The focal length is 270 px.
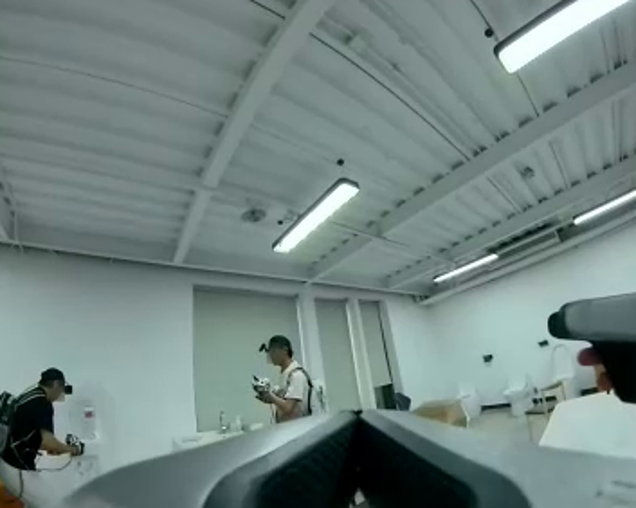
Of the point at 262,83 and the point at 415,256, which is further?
the point at 415,256

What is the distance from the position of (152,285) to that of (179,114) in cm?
209.2

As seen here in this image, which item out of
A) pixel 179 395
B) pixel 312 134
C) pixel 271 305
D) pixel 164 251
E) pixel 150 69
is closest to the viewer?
pixel 150 69

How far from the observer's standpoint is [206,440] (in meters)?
2.325

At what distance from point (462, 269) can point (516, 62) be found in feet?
11.266

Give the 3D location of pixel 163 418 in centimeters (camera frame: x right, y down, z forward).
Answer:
(-163.6, 166.9, 236.5)

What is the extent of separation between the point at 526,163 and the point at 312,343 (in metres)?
3.516

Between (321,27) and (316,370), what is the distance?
12.248 feet

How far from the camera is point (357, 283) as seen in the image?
4.506 metres

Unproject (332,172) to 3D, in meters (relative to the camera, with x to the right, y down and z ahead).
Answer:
(0.118, -0.710, 2.298)

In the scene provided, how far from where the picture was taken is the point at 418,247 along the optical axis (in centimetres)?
380.4

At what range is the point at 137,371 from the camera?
244.8cm

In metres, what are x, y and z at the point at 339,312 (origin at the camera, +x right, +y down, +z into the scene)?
(0.357, 0.988, 4.482)

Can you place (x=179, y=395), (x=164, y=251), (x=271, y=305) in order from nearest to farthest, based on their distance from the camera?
(x=179, y=395) → (x=164, y=251) → (x=271, y=305)

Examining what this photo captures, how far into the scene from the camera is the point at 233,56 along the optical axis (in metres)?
1.325

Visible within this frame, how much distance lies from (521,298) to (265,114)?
4880mm

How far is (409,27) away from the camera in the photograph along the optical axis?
1224 mm

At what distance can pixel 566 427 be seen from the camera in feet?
3.893

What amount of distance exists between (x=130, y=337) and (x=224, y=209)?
1.697 metres

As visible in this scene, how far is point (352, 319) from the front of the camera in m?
4.457

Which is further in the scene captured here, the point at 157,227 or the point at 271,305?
the point at 271,305

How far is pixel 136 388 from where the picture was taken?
7.760 feet

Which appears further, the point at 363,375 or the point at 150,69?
the point at 363,375
